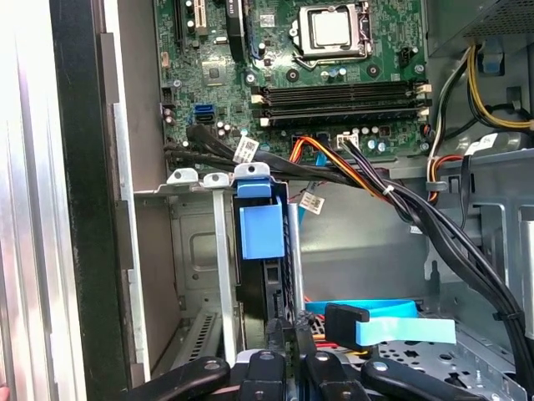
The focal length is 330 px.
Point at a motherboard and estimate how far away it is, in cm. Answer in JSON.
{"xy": [273, 71], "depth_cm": 30.1}
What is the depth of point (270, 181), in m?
0.166
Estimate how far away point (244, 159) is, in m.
0.239
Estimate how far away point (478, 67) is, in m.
0.318
